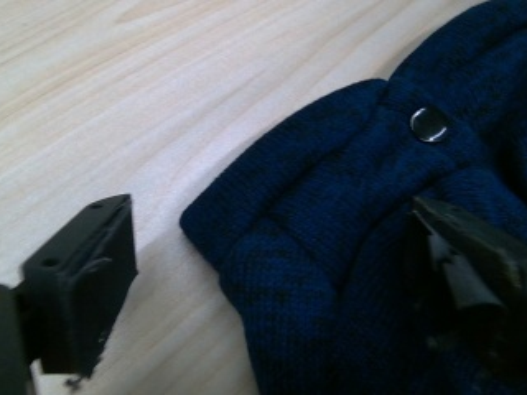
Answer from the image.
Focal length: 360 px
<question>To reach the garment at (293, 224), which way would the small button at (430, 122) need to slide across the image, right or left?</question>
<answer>left</answer>
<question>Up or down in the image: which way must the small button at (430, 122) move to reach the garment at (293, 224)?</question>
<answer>down</answer>
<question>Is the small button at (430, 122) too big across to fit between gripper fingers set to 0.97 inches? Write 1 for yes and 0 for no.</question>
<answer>0</answer>
